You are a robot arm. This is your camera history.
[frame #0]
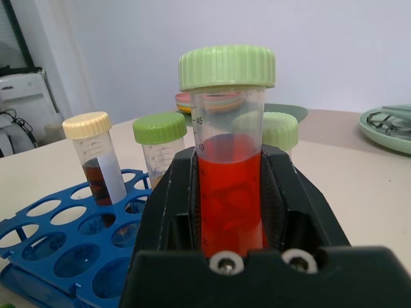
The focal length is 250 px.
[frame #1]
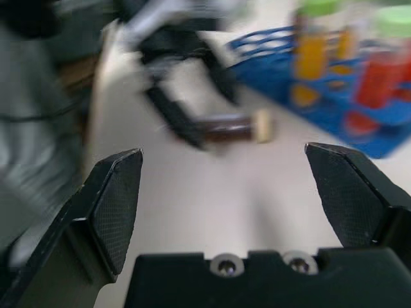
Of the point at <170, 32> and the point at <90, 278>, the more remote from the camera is the point at <170, 32>.
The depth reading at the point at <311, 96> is 25 cm.
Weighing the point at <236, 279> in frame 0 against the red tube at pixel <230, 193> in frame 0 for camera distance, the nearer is the point at <236, 279> in frame 0.
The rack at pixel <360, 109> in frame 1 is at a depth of 21 cm.
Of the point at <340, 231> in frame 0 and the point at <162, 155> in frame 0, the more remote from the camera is the point at <162, 155> in frame 0.
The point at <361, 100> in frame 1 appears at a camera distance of 21 cm.
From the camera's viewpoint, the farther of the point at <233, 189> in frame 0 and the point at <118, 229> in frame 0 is the point at <118, 229> in frame 0.
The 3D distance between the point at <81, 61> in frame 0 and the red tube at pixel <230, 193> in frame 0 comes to 113 cm.
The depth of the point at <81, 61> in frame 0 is 103 cm.
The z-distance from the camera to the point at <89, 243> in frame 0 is 16 cm.
